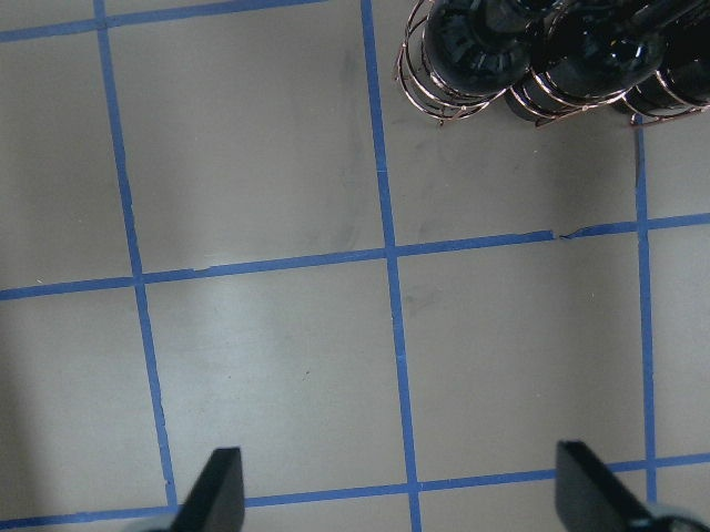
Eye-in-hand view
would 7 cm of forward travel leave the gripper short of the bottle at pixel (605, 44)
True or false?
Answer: True.
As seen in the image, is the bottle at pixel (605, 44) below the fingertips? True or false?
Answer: False.
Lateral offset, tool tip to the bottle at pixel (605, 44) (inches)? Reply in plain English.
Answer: Seen from the wrist camera, the bottle at pixel (605, 44) is offset from the fingertips by 5.3 in right.
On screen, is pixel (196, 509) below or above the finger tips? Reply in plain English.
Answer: Pixel (196, 509) appears below the finger tips in the 2D image.
